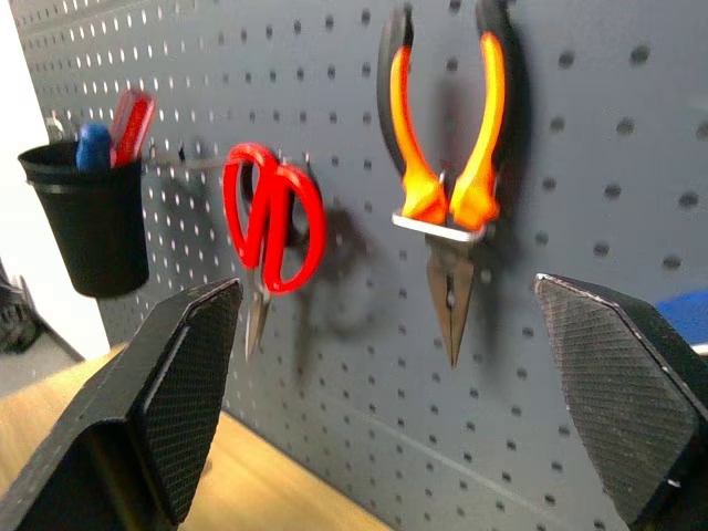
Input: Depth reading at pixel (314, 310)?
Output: ~33.7 centimeters
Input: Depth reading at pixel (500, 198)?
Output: ~21.2 centimeters
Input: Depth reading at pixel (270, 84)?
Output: ~28.7 centimeters
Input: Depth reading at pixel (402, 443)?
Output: ~32.7 centimeters
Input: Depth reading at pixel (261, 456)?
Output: ~40.2 centimeters
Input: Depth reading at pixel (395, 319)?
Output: ~28.5 centimeters
